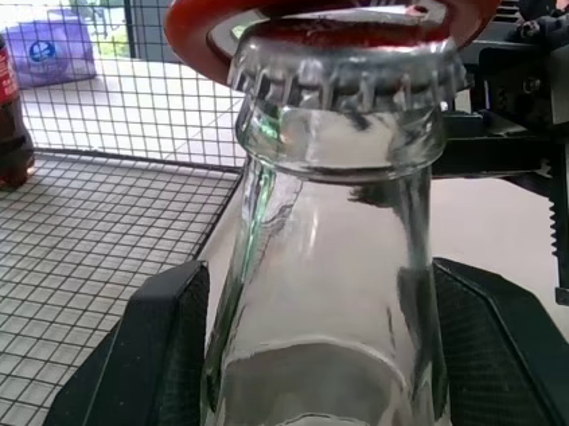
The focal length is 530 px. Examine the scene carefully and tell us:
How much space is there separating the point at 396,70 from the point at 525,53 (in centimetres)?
9.0

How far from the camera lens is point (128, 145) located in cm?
45.2

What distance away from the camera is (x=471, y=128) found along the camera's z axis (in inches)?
5.89

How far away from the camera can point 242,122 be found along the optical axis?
0.083 metres

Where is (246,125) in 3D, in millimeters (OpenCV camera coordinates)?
(-6, -13, 81)

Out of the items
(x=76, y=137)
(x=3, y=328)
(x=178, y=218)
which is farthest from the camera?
(x=76, y=137)

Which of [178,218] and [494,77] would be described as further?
[178,218]

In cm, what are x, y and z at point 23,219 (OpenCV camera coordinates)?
(-17.5, 0.5, 35.1)

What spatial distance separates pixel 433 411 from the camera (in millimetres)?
85

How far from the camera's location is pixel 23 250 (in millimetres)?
320

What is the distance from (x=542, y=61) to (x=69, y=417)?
0.453 ft

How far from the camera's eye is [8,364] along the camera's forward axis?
0.240 m

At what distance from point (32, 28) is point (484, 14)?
1.932ft

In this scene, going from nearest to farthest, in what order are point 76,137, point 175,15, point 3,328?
point 175,15, point 3,328, point 76,137

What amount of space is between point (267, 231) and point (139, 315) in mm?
23

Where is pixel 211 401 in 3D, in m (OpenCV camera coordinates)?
(-0.012, 0.032, 0.089)

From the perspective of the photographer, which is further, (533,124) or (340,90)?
(533,124)

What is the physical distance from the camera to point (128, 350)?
69 millimetres

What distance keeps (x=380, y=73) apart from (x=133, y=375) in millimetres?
49

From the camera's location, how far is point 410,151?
0.077m

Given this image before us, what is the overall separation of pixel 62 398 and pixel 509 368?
5.6 centimetres

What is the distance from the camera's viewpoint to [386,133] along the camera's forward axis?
0.074 metres

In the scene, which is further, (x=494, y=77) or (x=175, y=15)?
(x=494, y=77)
